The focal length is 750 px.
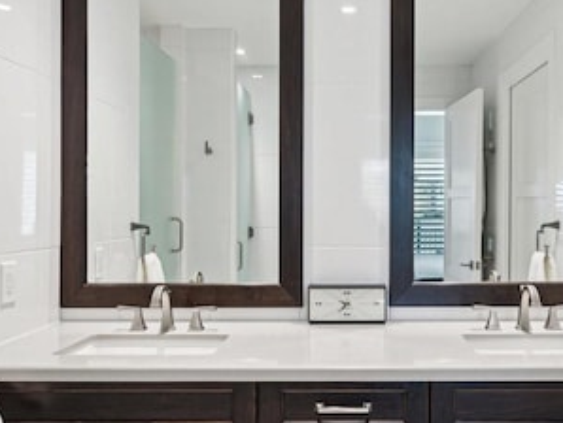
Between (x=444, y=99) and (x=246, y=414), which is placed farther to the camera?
(x=444, y=99)

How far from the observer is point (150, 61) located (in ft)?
8.14

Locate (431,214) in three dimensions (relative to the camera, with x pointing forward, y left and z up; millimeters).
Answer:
(2380, -488, -10)

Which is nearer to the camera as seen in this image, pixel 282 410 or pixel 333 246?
pixel 282 410

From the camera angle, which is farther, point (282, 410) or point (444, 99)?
point (444, 99)

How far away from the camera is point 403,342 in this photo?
2.08 meters

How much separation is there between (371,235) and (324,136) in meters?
0.35

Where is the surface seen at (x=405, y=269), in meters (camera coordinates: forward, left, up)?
(2.40, -0.41, -0.19)

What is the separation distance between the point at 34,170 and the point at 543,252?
5.27ft

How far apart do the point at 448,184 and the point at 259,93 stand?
677 mm

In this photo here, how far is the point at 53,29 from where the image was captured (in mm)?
2461

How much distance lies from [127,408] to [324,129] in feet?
3.52

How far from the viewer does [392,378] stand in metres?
1.76

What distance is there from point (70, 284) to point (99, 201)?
0.93 ft

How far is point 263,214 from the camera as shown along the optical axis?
8.00 ft

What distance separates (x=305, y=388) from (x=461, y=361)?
39cm

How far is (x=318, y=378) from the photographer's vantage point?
70.2 inches

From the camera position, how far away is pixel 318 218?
2418 millimetres

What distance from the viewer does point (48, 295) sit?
2419mm

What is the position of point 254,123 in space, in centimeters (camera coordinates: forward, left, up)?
(244, 8, 28)

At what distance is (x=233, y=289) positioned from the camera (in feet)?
8.00
